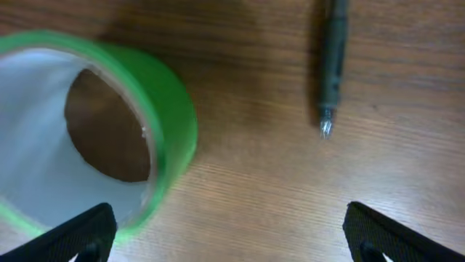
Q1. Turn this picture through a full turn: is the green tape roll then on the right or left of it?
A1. left

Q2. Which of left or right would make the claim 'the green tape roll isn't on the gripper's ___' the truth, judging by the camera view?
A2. right

